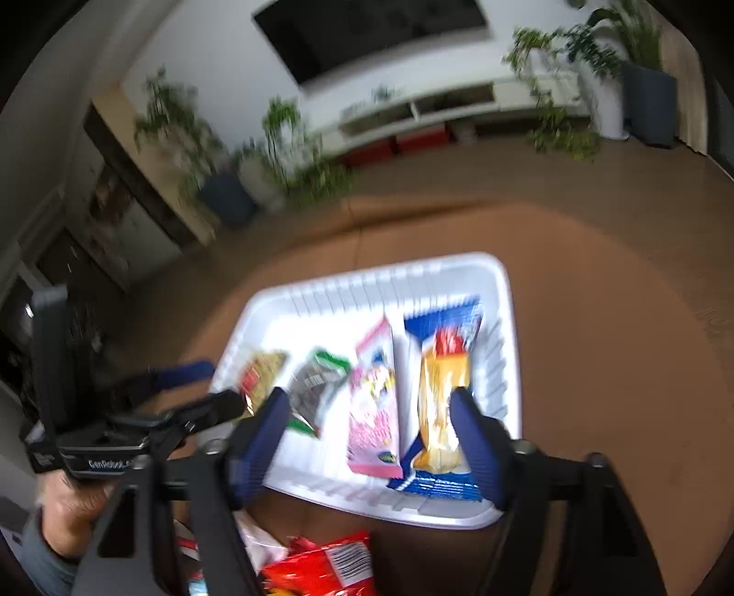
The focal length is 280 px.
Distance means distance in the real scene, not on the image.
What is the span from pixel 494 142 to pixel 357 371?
1.778 metres

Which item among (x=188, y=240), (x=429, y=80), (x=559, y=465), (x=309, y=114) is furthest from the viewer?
(x=188, y=240)

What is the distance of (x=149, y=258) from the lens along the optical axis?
298.0 centimetres

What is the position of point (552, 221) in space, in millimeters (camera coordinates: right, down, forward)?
(202, -87, 253)

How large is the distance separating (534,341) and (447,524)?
148 mm

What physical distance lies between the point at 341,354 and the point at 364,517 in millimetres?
139

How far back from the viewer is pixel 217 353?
14.19 inches

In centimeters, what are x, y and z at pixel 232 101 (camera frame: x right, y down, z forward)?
(-103.8, -156.8, 162.8)

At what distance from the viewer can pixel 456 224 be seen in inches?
12.28

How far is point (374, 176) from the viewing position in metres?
1.686

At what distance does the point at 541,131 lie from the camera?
4.027ft

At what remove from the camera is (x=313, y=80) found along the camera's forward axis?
1.515m

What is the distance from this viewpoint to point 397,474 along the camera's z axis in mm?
153

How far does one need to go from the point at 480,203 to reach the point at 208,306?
5.825 feet

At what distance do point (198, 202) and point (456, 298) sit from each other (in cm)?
293.3

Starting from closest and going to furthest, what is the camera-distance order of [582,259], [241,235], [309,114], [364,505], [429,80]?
[364,505]
[582,259]
[429,80]
[309,114]
[241,235]

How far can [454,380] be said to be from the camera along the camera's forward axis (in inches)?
6.67

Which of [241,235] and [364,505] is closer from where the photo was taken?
[364,505]

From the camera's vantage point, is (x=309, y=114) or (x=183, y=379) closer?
(x=183, y=379)

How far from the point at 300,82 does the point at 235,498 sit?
220.2cm

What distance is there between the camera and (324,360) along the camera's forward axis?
248 mm

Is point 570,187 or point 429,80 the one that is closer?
point 570,187

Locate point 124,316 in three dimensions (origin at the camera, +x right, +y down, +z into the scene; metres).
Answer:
(-3.508, 0.185, 2.946)
